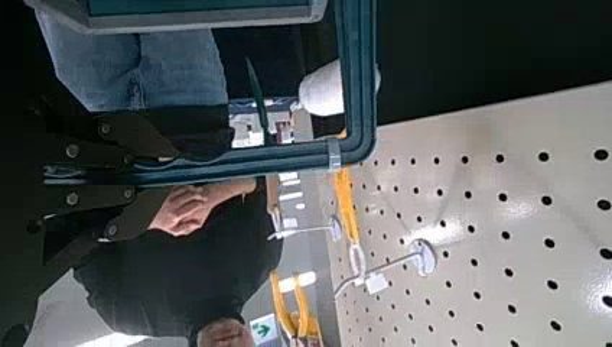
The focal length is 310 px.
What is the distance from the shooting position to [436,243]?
0.293m

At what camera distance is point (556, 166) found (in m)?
0.193

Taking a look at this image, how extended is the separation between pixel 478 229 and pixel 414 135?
10.0 cm

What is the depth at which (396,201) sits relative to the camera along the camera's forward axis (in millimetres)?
336

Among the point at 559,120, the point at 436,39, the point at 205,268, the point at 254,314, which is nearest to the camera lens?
the point at 559,120

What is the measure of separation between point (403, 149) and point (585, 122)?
0.491 feet

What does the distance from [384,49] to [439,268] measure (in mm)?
234

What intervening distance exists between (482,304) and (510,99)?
165 millimetres

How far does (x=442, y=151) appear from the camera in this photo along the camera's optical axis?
0.885 feet

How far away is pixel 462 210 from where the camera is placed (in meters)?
0.261

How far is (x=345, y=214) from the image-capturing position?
27.7cm

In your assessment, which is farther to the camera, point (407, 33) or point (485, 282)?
point (407, 33)

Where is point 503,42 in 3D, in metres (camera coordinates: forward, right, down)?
(0.226, 0.142, -0.098)

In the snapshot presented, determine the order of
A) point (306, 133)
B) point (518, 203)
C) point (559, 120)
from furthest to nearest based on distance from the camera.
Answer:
1. point (306, 133)
2. point (518, 203)
3. point (559, 120)

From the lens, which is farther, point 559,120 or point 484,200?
point 484,200

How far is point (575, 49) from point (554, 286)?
0.152 m

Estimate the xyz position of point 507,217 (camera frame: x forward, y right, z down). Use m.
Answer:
(0.227, 0.146, 0.030)

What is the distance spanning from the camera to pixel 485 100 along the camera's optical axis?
245 millimetres

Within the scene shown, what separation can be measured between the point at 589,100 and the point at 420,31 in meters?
0.159

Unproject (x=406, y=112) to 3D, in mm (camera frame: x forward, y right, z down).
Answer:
(324, 102, -68)

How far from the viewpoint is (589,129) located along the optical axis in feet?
0.578

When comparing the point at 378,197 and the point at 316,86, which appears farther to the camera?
the point at 378,197

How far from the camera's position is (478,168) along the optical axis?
0.242 meters
